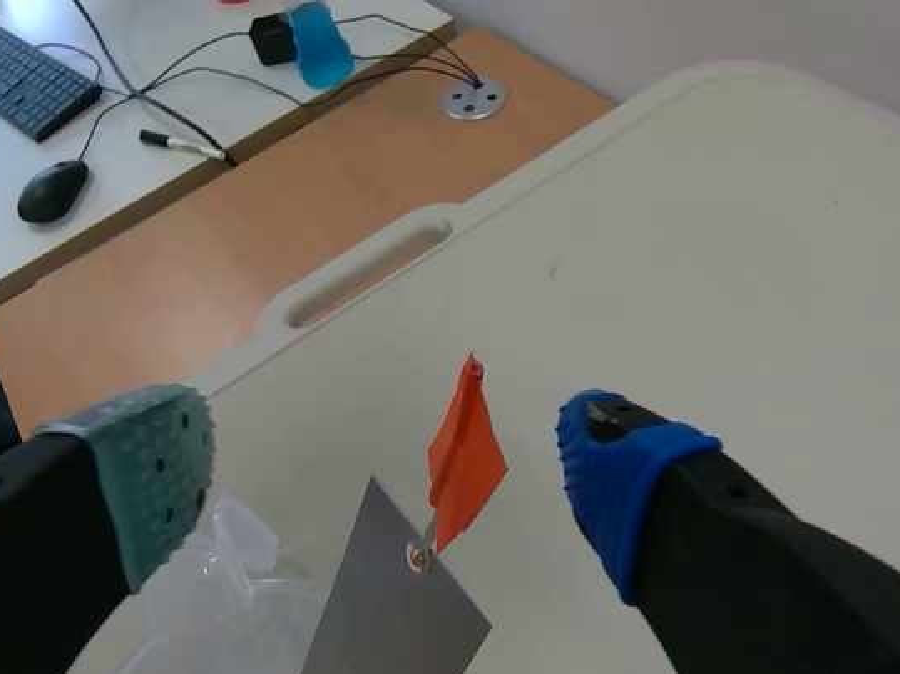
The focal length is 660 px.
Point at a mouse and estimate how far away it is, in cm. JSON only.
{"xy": [47, 196], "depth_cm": 75.3}
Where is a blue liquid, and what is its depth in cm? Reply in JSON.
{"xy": [323, 54], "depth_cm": 79.2}
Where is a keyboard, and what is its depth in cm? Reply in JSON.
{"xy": [7, 74], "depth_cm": 93.5}
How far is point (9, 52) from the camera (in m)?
0.967
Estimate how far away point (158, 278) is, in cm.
69.8
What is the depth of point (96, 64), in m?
0.928
